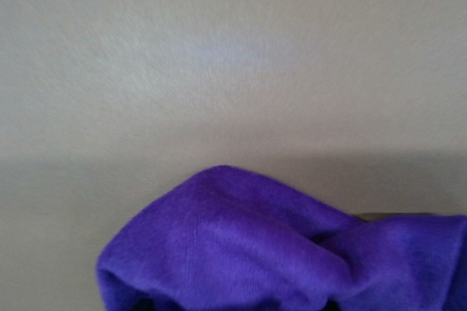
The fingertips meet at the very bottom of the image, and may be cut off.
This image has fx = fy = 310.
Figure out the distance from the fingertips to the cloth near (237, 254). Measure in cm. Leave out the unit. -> 5.5
